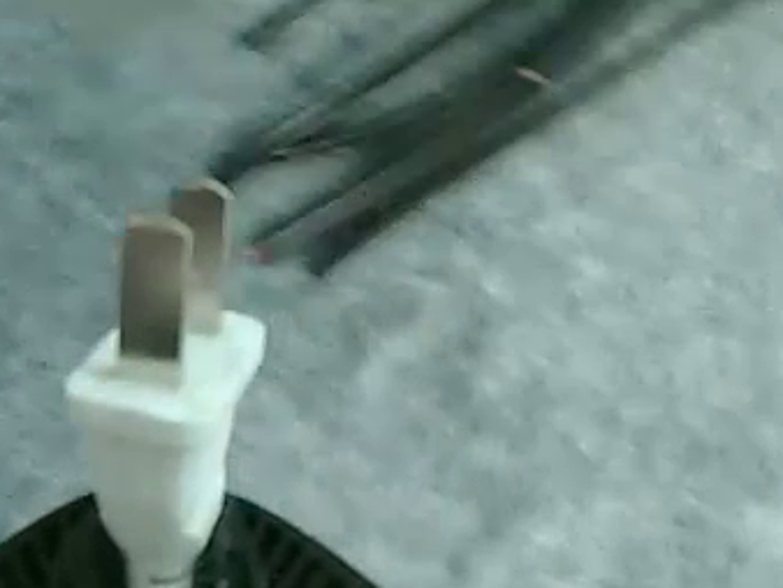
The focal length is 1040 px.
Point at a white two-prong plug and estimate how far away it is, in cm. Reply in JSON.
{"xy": [165, 392], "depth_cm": 8.9}
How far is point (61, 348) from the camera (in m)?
0.18
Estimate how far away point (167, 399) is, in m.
0.09
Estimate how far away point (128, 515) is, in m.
0.10
